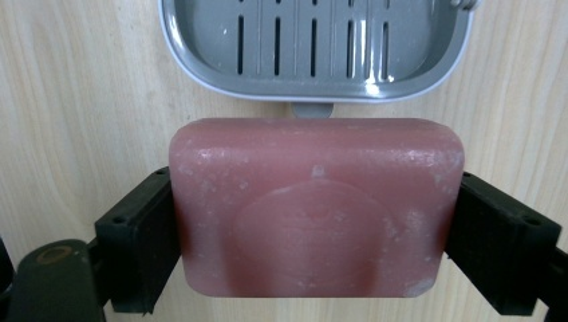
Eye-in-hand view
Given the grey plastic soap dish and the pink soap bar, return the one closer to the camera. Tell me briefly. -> The pink soap bar is closer.
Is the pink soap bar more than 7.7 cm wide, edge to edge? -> No
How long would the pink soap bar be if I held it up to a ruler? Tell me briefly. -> Estimated 6.9 cm.
